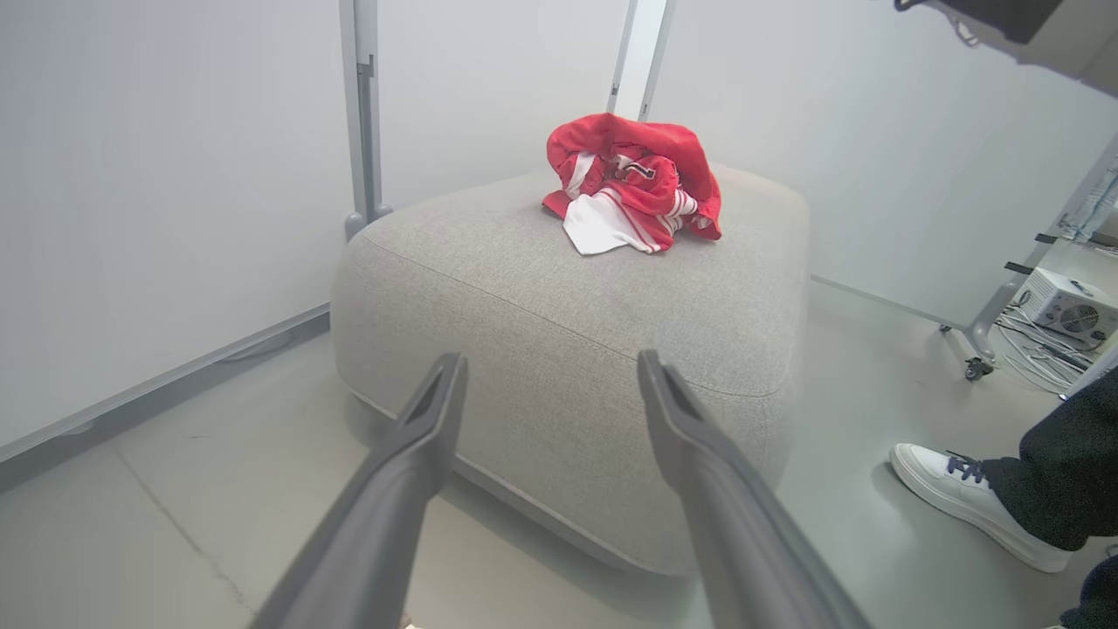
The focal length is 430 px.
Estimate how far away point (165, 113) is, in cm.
50.4
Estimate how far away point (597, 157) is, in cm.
52.9
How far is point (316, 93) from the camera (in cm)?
66.4
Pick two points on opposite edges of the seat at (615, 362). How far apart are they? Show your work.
Actual size ≈ 56.1 cm
Edge pixels: (331, 336), (799, 379)
Apparent size = √((799 − 331)² + (379 − 336)²) = 470 px
